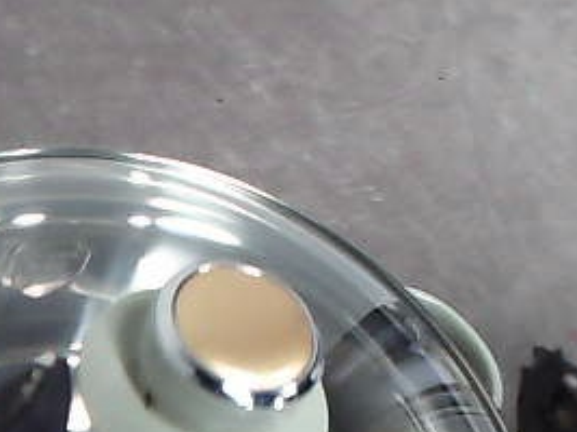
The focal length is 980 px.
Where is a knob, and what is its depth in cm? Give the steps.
Position in the image: (223, 357)
Endpoints: (86, 403), (318, 379)
Size in pixels = sqrt((318 - 86)^2 + (403 - 379)^2) = 233 px
Actual size ≈ 6.0 cm
Distance from the camera = focal length * actual size / size in pixels = 980 * 6.0 / 233 = 25.2 cm
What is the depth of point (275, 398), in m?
0.245
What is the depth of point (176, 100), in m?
0.629
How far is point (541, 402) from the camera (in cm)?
12.4
